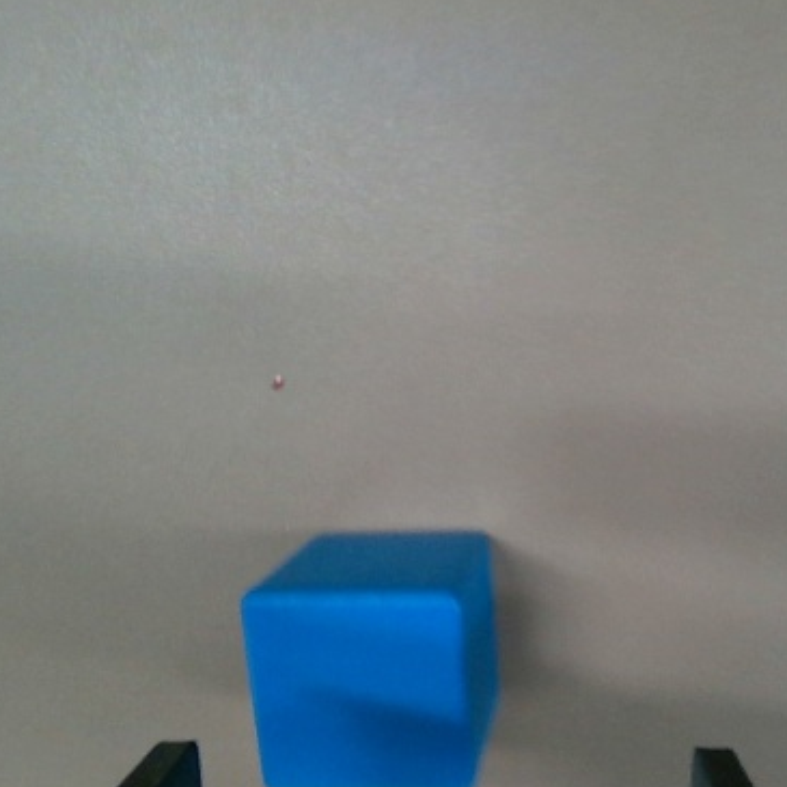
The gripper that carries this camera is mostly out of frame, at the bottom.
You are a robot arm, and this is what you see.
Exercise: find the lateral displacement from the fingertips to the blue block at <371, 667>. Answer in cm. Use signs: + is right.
-1.9
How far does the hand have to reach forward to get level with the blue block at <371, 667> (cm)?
2.1
